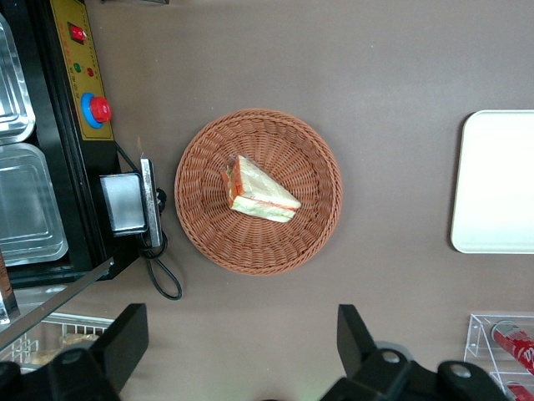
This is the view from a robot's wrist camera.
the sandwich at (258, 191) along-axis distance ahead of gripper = 34.8cm
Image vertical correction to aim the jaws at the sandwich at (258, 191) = Up
